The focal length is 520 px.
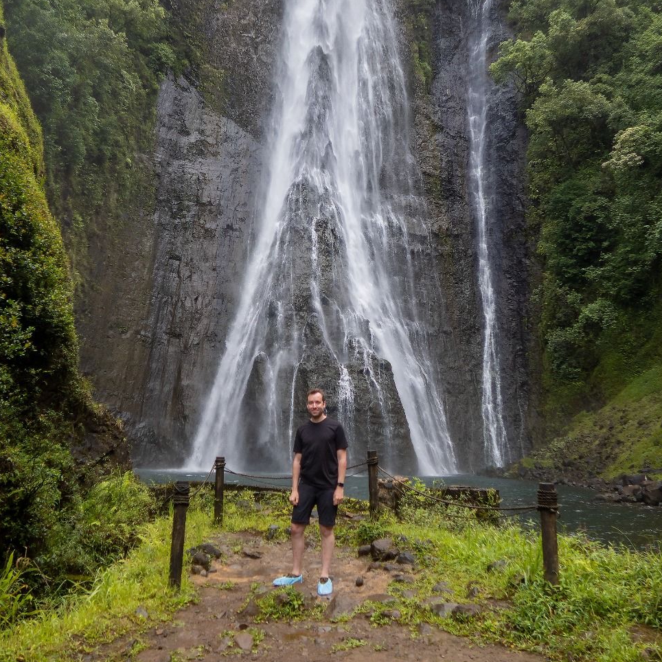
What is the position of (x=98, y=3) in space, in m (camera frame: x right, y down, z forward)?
(-9.53, -13.41, 21.10)

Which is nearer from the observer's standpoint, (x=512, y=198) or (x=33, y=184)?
(x=33, y=184)

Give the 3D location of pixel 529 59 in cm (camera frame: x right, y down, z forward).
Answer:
(888, -1218, 2318)

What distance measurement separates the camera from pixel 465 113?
28.5 m

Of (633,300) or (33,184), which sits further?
(633,300)

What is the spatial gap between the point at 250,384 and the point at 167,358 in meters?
4.05

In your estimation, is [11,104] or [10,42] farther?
[10,42]

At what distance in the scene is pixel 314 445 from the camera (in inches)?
196

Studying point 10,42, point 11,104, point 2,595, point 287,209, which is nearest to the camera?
point 2,595

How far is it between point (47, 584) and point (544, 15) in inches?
1200

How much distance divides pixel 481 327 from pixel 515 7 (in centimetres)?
1773

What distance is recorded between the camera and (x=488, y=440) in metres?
20.5

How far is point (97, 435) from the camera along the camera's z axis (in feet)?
32.8

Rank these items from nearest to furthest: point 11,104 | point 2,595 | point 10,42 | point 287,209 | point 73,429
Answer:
1. point 2,595
2. point 73,429
3. point 11,104
4. point 10,42
5. point 287,209

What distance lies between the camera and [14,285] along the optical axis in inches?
308

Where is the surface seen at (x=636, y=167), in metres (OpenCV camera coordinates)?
(10.16, -5.42, 17.18)

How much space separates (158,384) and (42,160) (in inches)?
346

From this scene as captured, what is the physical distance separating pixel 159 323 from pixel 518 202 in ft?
56.5

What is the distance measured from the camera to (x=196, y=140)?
81.3ft

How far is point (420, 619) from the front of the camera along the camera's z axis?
408cm

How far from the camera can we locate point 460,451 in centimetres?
2008

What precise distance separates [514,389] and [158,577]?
745 inches

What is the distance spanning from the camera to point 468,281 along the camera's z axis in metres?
24.1
